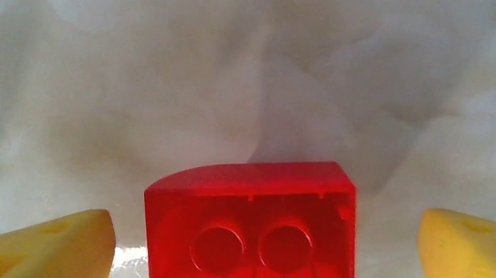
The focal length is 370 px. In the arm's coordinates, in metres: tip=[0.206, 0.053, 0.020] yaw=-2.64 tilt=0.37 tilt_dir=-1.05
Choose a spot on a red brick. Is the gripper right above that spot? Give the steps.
Red brick: at (250, 235)
Where the gripper would land: (267, 228)
Gap right in the picture ≈ -0.004 m
Gap up in the picture ≈ 0.002 m
Picture right, in the arm's axes = (cos(yaw), sin(yaw)) = (cos(-2.64), sin(-2.64)) = (-0.877, -0.481)
Picture up, in the arm's axes = (-sin(yaw), cos(yaw)) = (0.481, -0.877)
Move = gap right · picture right + gap up · picture up = -0.004 · (-0.877, -0.481) + 0.002 · (0.481, -0.877) = (0.004, 0.000) m
New position = tip + move = (0.206, 0.053) + (0.004, 0.000) = (0.210, 0.053) m
Length of the move = √(0.004² + 0.000²) = 0.004 m
Lined up (within 0.02 m)? 0.004 < 0.02, so yes
